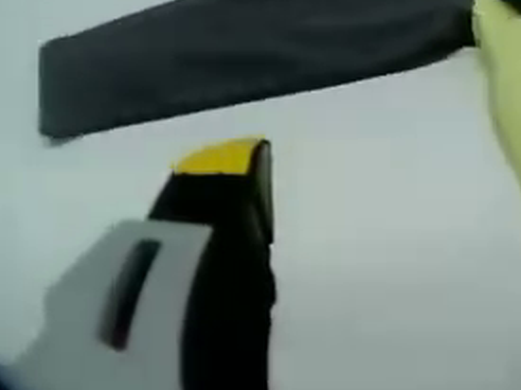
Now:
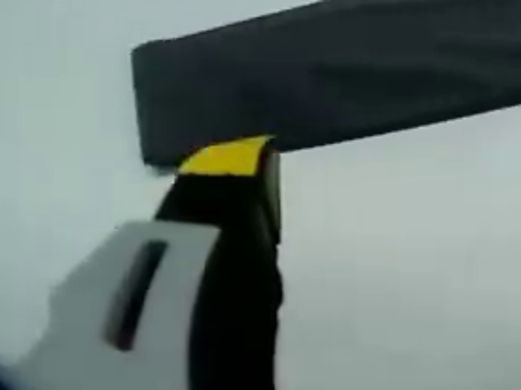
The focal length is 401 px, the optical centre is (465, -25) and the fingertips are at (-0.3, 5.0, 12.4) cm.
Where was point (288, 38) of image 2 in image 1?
[164, 28]
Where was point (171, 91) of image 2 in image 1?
[69, 77]
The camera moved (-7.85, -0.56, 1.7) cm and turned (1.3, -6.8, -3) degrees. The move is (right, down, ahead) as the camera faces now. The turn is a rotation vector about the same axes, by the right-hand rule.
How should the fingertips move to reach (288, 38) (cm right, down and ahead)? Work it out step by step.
Match in image 1: (164, 28)
Lens distortion: too large to triangulate
Depth by eye ≈ 21.8 cm
Right of the camera ≈ -10.4 cm
Down from the camera ≈ 3.7 cm
Offset = (right, down, depth) - fingertips = (-10.4, 3.7, 21.8) - (-0.3, 5.0, 12.4) = (-10.1, -1.3, 9.4) cm
Is that point where the fingertips would close? no
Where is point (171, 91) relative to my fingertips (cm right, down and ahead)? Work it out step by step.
Match in image 1: (69, 77)
Lens distortion: too large to triangulate
Depth by eye ≈ 16.5 cm
Right of the camera ≈ -15.8 cm
Down from the camera ≈ 6.2 cm
Offset = (right, down, depth) - fingertips = (-15.8, 6.2, 16.5) - (-0.3, 5.0, 12.4) = (-15.5, 1.2, 4.1) cm
Is that point where the fingertips would close? no
